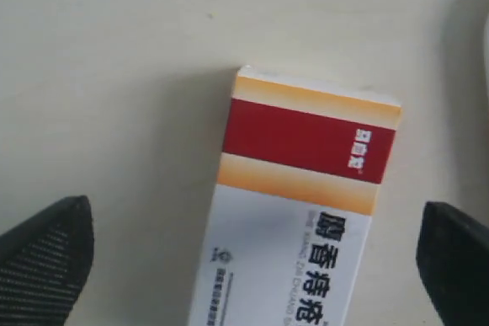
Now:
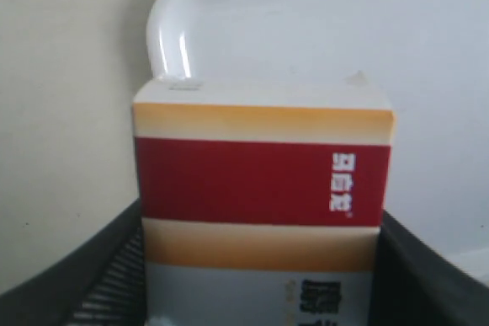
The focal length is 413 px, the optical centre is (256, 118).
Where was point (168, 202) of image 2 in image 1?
moved
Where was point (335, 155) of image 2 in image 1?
moved
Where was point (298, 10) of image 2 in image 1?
out of view
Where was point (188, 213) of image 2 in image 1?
moved
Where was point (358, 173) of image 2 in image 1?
moved
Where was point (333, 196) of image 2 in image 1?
moved
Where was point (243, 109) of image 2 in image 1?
moved
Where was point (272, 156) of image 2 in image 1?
moved
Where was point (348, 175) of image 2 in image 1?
moved
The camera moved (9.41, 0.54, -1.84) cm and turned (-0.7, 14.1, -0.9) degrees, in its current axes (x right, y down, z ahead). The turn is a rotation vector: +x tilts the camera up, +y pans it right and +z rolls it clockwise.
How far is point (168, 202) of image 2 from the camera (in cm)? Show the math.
Same point in image 1: it moved, so can't triangulate
Depth ≈ 9.8 cm
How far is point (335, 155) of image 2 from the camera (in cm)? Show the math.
Same point in image 1: it moved, so can't triangulate
Depth ≈ 9.5 cm
